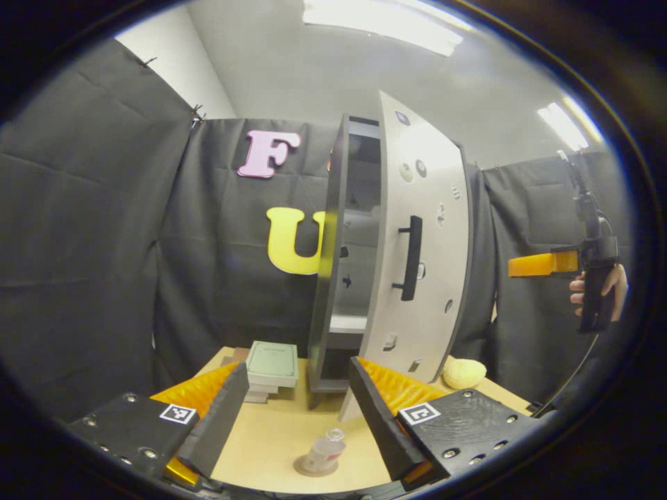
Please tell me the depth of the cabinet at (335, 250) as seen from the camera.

58.8 centimeters

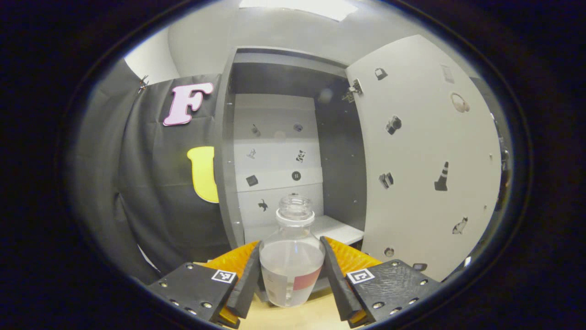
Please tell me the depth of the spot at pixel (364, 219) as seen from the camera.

43.2 centimeters

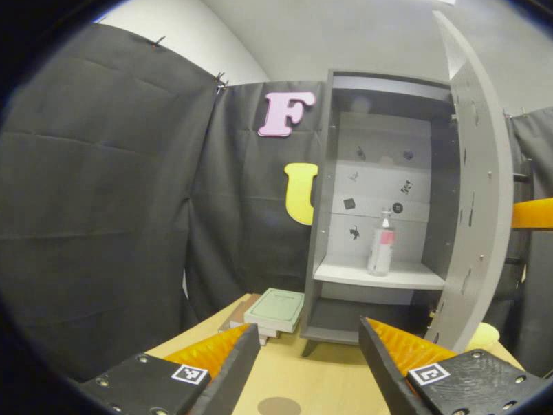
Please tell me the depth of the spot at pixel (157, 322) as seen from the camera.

99.1 centimeters

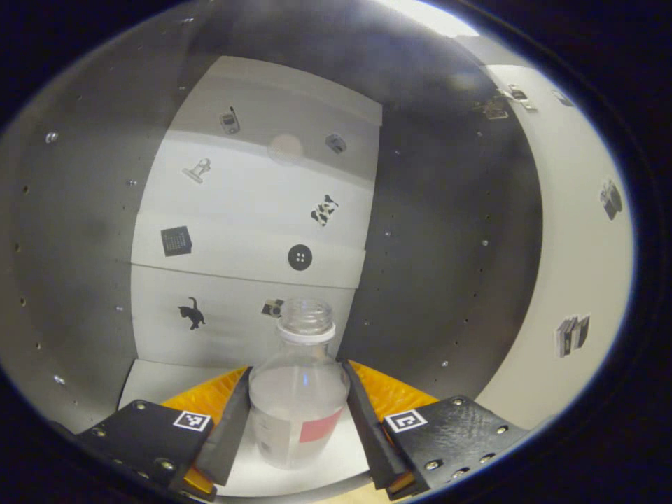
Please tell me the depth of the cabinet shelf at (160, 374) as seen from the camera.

21.6 centimeters

